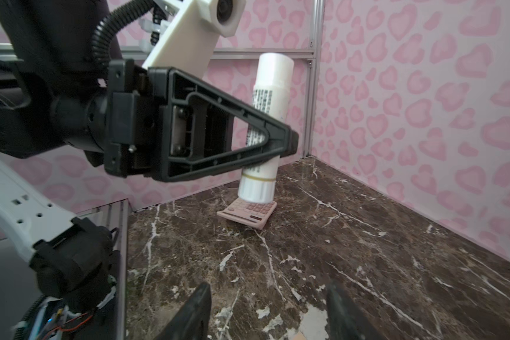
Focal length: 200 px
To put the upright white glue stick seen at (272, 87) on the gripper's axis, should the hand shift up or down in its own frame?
up
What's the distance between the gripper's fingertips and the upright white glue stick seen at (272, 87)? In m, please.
0.099 metres
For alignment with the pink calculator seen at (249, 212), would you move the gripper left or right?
left
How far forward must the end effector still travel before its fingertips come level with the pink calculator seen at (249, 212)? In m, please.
0.356 metres
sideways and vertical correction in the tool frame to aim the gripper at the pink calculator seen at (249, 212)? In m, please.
left by 0.043 metres / down by 0.259 metres
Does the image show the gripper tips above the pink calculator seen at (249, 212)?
no
